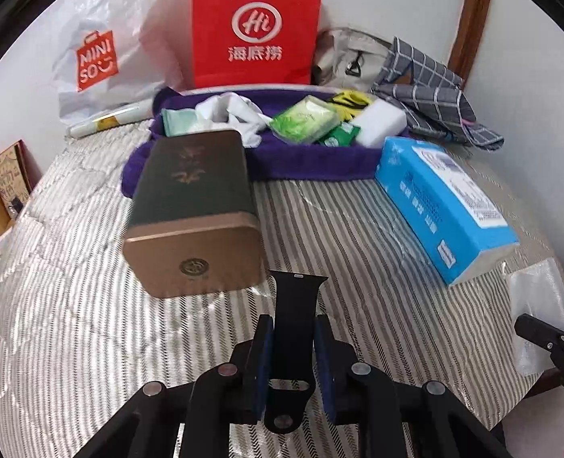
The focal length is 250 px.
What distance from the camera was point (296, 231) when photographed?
0.210m

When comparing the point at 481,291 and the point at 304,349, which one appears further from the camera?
the point at 481,291

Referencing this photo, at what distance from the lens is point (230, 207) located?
0.132m

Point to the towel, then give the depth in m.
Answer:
(305, 165), 0.244 m

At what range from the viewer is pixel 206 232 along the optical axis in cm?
12.2

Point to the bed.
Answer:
(75, 322)

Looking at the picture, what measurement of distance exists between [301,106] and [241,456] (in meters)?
0.356

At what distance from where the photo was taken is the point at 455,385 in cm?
12.4

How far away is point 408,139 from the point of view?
0.237 m

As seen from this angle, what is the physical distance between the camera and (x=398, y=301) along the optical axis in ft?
0.565

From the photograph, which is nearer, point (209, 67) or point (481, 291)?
point (481, 291)

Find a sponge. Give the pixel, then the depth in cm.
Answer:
(379, 123), 27.9 cm

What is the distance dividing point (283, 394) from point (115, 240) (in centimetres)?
18.9

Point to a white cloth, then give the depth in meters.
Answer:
[232,108], 0.298 meters

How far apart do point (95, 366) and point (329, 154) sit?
275 mm

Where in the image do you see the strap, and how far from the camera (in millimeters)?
(295, 314), 120 millimeters

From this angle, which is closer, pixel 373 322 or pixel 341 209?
pixel 373 322

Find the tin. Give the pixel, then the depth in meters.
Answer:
(194, 217), 0.124 meters

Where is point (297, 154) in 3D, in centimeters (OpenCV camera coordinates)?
(1.4, -7.3, 23.5)

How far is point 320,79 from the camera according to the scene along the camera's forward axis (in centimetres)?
47.8

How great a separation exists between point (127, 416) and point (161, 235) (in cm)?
8.8

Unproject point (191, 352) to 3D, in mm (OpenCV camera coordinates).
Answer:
(-59, 76, 135)

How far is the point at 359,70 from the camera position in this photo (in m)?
0.422
